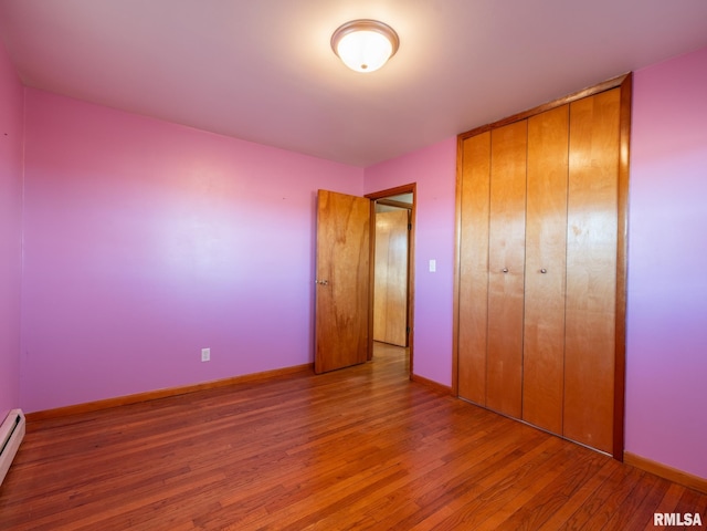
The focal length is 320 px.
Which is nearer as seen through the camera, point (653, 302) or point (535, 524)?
point (535, 524)

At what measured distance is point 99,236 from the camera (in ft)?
8.39

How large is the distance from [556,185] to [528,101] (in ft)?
2.15

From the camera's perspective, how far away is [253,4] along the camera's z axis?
1529 mm

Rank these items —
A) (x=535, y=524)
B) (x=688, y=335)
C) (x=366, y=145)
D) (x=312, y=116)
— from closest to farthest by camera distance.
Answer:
(x=535, y=524), (x=688, y=335), (x=312, y=116), (x=366, y=145)

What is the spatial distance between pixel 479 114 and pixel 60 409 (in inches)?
156

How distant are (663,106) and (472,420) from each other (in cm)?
240

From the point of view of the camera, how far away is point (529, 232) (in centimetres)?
247

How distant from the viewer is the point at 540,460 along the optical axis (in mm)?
1996

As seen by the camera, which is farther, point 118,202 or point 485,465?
point 118,202

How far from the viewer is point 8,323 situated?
2.00 m

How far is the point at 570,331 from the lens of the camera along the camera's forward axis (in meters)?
2.24

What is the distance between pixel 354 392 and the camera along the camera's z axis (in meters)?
3.05

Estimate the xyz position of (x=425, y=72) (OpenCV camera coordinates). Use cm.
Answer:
(46, -121, 203)

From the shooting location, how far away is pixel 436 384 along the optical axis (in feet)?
10.3

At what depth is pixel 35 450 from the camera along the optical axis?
199cm

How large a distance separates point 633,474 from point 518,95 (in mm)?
2505

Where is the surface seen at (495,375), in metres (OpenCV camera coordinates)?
(1.18, 0.91, 2.67)

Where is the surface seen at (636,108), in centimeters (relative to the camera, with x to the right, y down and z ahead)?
(174, -96, 198)

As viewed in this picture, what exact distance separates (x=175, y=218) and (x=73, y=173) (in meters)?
0.74

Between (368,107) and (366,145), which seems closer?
(368,107)

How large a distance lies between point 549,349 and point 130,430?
3.05 meters

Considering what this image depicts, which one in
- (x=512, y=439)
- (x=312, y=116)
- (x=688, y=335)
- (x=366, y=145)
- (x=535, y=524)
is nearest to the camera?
(x=535, y=524)
